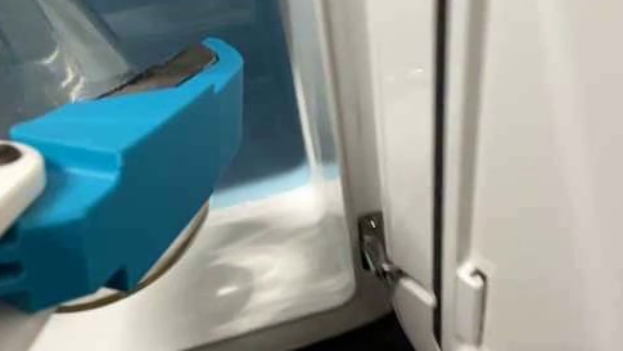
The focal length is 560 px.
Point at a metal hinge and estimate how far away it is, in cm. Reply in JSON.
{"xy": [377, 261], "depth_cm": 22.5}
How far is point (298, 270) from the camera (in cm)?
27.1
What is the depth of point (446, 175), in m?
0.171
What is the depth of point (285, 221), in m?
0.296
